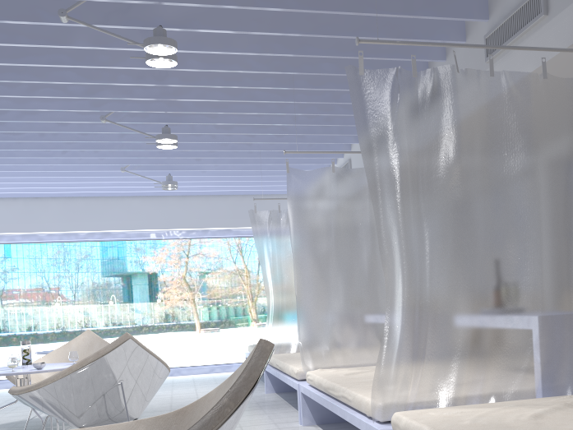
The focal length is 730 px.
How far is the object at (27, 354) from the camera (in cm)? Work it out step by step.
Opposite edges: (25, 340), (27, 366)
Physical size ≈ 17.9 cm
Size in the image = √((27 - 25)² + (366 - 340)²) = 26 px
Distance from the camera = focal length · physical size / size in the image = 730 · 17.9 / 26 = 502.6 cm
